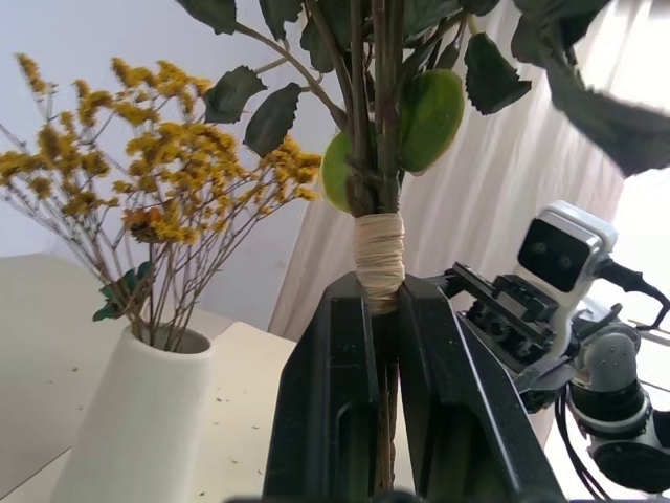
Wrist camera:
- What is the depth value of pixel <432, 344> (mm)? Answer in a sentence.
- Pixel <432, 344> appears at a camera distance of 68 millimetres.
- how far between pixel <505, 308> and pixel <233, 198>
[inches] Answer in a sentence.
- The straight-line distance between pixel <505, 308> and pixel <233, 198> is 7.1 inches.
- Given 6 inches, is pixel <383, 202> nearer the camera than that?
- Yes
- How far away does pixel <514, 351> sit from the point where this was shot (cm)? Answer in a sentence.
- Relative to the camera, pixel <514, 351> sits at a depth of 23.9 centimetres.
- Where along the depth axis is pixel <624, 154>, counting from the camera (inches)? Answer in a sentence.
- From where the picture was taken, pixel <624, 154> is about 3.5 inches away.
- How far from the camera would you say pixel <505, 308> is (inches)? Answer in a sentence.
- The camera sees pixel <505, 308> at a depth of 9.6 inches.
